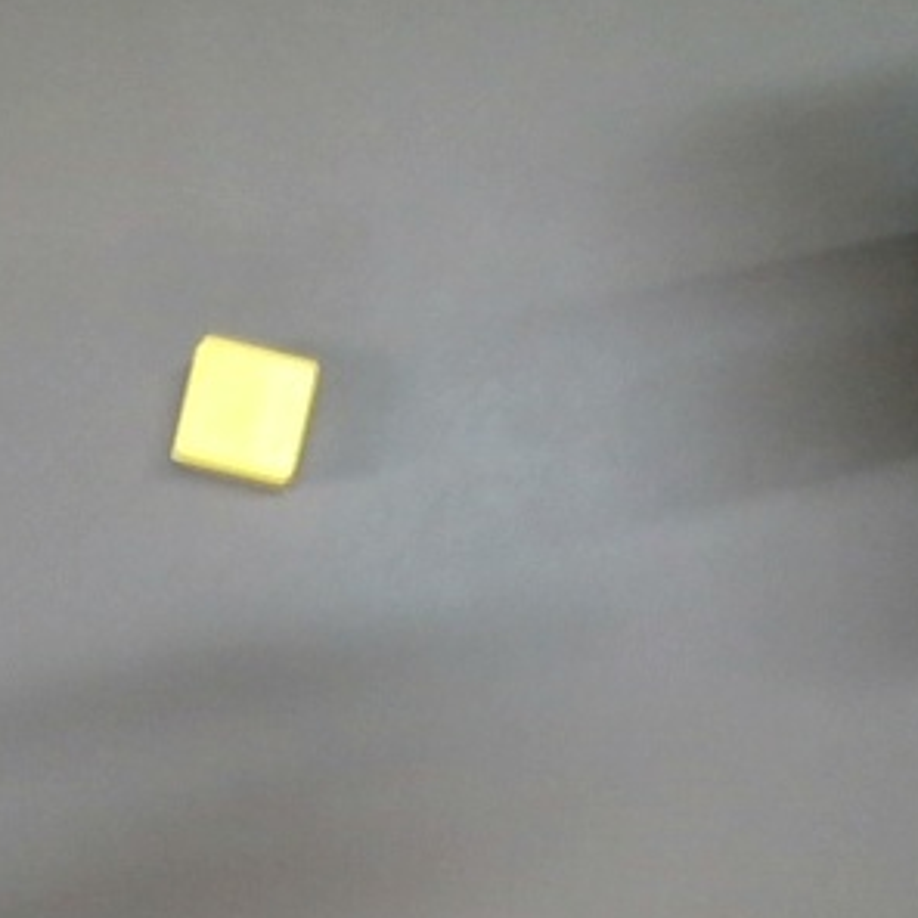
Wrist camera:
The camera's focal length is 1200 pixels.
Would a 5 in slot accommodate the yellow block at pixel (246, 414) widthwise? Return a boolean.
true
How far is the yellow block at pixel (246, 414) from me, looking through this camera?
19.6 in
